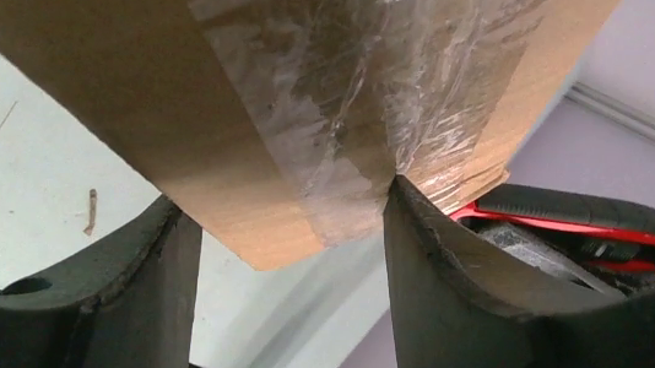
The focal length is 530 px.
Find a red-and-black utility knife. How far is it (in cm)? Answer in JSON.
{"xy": [616, 234], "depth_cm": 21.3}
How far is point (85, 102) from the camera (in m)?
0.075
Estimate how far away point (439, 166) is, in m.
0.146
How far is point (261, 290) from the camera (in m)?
0.455
